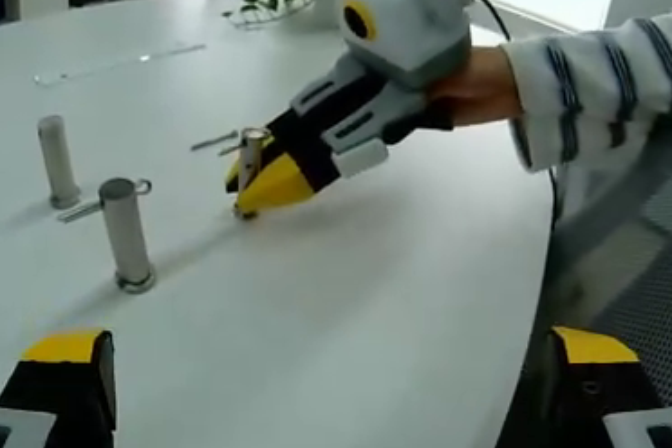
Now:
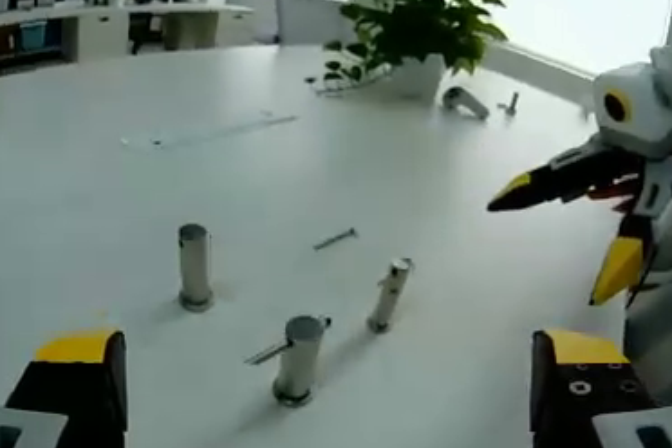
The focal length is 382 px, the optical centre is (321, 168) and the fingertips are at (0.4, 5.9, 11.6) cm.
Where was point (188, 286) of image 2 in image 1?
[57, 187]
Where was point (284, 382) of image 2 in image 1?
[118, 263]
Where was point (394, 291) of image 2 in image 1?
[250, 166]
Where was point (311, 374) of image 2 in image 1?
[140, 248]
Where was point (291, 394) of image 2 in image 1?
[130, 278]
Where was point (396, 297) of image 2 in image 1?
[254, 173]
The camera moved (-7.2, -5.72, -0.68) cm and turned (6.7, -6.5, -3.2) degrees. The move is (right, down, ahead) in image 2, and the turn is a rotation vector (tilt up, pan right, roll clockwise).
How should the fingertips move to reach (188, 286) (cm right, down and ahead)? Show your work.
In image 1: (57, 187)
Lens distortion: too large to triangulate
Depth by eye ≈ 25.0 cm
Right of the camera ≈ -9.4 cm
Down from the camera ≈ 8.3 cm
From the fingertips = (right, down, depth) - fingertips = (-9.4, 8.3, 25.0) - (0.4, 5.9, 11.6) = (-9.8, 2.4, 13.4) cm
Between the fingers? no
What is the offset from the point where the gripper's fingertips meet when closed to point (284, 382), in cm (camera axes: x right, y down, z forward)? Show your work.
In image 1: (118, 263)
Lens distortion: too large to triangulate
Depth by eye ≈ 19.6 cm
Right of the camera ≈ -2.1 cm
Down from the camera ≈ 12.4 cm
From the fingertips = (right, down, depth) - fingertips = (-2.1, 12.4, 19.6) - (0.4, 5.9, 11.6) = (-2.5, 6.5, 8.0) cm
Between the fingers? no
